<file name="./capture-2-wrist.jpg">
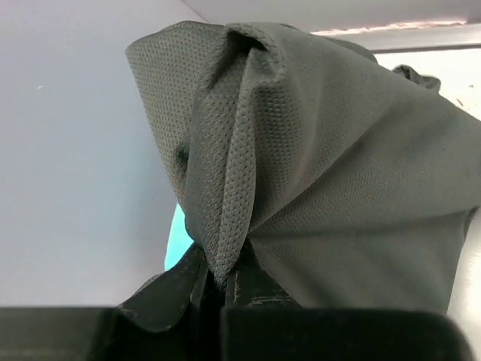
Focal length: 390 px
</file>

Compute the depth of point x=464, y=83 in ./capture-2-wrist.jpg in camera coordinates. 0.354 m.
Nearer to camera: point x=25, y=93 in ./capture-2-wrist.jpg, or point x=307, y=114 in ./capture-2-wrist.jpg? Point x=307, y=114 in ./capture-2-wrist.jpg.
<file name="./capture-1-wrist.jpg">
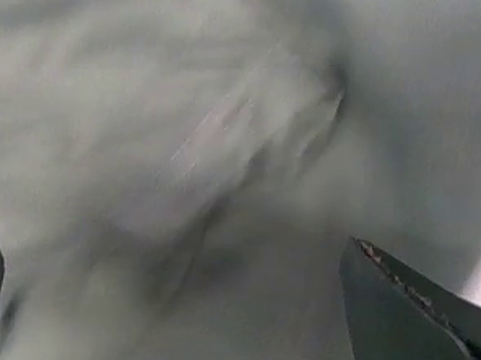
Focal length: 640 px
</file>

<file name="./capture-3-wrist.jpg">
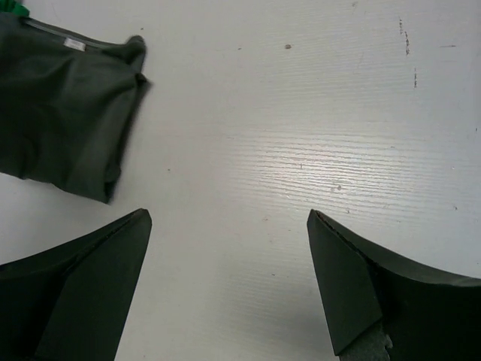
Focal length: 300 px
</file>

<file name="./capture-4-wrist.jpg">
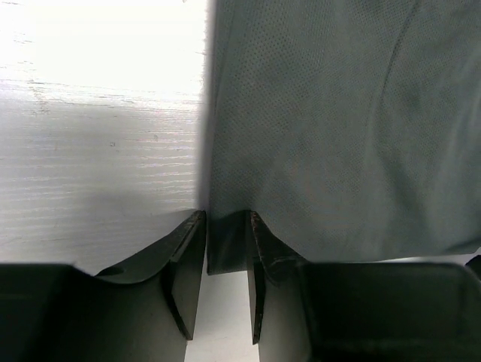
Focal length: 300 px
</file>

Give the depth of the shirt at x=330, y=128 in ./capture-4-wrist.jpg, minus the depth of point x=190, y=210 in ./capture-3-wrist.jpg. -0.166 m.
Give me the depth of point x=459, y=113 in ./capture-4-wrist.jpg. 0.184 m.
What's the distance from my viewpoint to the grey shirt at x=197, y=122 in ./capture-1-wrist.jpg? 0.194 m.
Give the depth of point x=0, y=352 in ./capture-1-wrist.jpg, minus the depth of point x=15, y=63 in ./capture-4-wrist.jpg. 0.126 m.
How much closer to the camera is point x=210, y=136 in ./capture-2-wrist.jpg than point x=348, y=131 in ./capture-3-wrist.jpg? 0.161 m.
